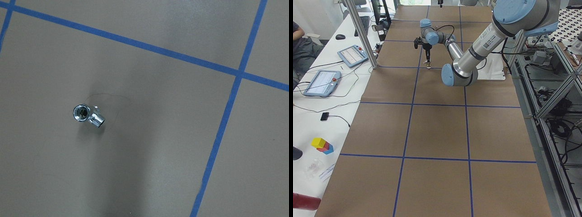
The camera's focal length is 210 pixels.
Relative to the pipe at (89, 115), how far back does the surface at (108, 23) sit?
A: 4.7 cm
B: 1.2 cm
C: 0.6 cm
D: 2.4 cm
A
What distance is the surface at (50, 172) from the camera at?
A: 35.8 cm
B: 74.8 cm
A
The surface at (274, 85) is how far from the camera?
A: 19.8 cm
B: 55.3 cm
C: 11.9 cm
D: 33.1 cm
D
Now find how far the pipe at (89, 115) is from the surface at (23, 33).
A: 19.7 cm
B: 28.3 cm
C: 40.5 cm
D: 13.8 cm
A
Straight-line distance, the surface at (108, 23) to the surface at (50, 172)?
A: 15.7 cm
B: 5.3 cm
C: 9.1 cm
D: 27.1 cm
D
The surface at (9, 163) — depth?
A: 36.2 cm
B: 16.9 cm
A
Calculate the distance from the surface at (274, 85) to the surface at (9, 163).
A: 46.4 cm
B: 72.2 cm
A
